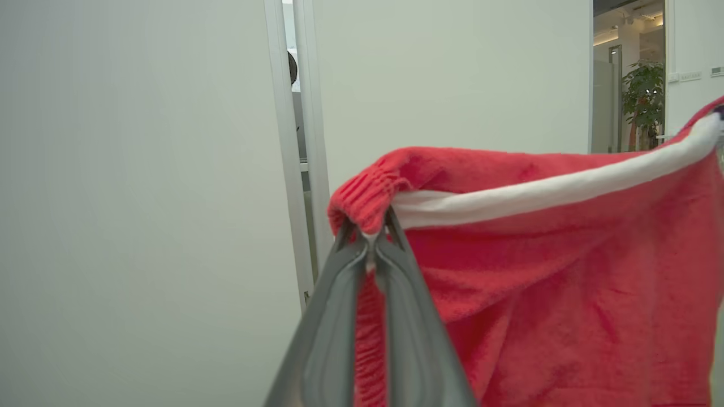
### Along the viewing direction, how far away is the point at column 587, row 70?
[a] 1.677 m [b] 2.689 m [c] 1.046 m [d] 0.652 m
d

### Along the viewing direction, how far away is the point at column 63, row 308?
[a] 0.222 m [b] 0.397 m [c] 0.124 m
b

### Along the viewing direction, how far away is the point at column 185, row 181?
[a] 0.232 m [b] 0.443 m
b

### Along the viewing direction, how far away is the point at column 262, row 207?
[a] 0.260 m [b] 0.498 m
b

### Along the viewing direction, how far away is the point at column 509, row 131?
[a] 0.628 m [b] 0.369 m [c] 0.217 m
a

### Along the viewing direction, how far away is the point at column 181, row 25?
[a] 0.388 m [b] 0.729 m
a

